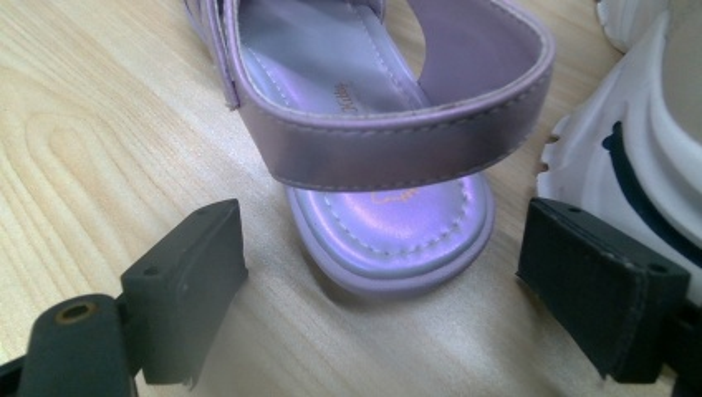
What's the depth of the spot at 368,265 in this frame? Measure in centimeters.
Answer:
9 cm
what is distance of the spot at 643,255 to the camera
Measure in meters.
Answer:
0.06 m
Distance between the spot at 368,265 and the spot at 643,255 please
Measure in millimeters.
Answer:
54 mm
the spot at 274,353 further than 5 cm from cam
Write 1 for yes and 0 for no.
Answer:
1
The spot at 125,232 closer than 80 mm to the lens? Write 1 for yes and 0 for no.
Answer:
0
